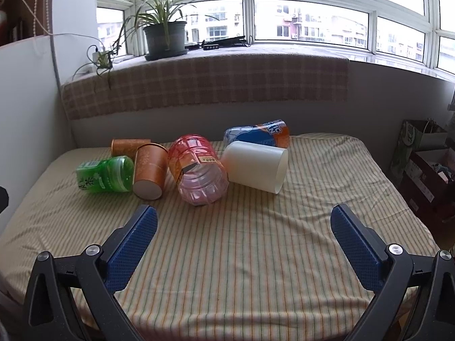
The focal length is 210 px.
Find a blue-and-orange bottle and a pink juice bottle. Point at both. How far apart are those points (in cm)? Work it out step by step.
Blue-and-orange bottle: pixel (258, 132), depth: about 39.9 cm
Pink juice bottle: pixel (198, 174), depth: about 28.2 cm
Gap across the image: about 11.3 cm
Depth gap = 39.9 - 28.2 = 11.7 cm
Total distance = sqrt(gap across the image^2 + depth gap^2) = sqrt(11.3^2 + 11.7^2) = 16.3 cm
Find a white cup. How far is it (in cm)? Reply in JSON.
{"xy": [257, 169], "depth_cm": 30.7}
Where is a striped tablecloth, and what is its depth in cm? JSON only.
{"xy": [248, 258], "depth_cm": 23.1}
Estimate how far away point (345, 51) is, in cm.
112.6
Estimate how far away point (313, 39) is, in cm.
118.8
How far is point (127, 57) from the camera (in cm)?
99.4
